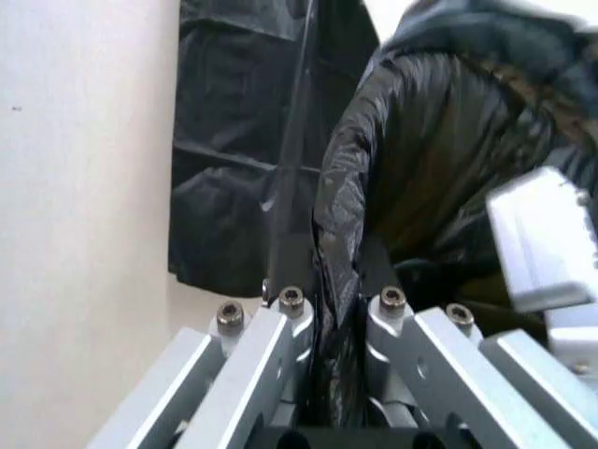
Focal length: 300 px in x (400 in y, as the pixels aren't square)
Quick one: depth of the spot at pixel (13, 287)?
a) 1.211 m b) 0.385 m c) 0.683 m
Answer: b
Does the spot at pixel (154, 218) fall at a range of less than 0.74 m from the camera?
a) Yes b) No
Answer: a
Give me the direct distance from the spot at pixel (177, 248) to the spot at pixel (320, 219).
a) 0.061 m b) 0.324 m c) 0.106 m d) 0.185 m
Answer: b
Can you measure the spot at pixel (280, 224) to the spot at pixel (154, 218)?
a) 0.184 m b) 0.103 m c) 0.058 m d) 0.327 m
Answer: a
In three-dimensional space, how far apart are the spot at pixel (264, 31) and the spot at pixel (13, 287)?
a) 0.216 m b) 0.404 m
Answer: b
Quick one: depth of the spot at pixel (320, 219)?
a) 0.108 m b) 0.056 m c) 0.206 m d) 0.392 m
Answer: a
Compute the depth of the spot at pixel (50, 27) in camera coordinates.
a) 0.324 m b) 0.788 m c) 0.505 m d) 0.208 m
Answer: a
